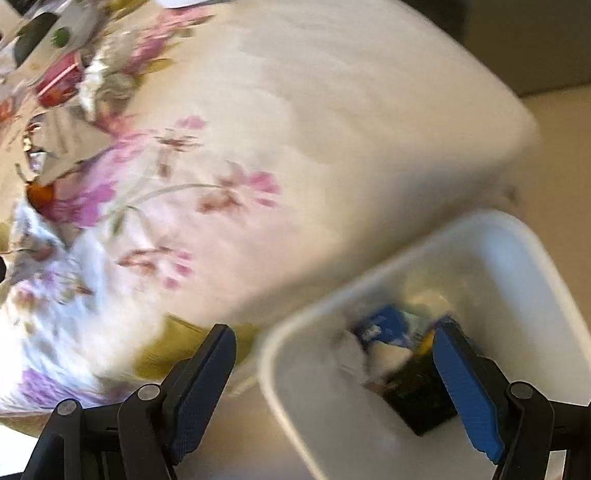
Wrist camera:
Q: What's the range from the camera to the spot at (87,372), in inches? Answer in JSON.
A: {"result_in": 7.2}
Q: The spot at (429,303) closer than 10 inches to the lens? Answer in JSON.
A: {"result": false}
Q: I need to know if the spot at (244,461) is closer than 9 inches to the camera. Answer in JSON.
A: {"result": false}
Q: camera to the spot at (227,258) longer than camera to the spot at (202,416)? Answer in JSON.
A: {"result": true}
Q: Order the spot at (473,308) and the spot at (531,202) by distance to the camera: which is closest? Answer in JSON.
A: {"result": "spot at (473,308)"}
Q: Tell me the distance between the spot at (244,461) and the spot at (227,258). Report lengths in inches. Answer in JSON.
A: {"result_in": 17.4}
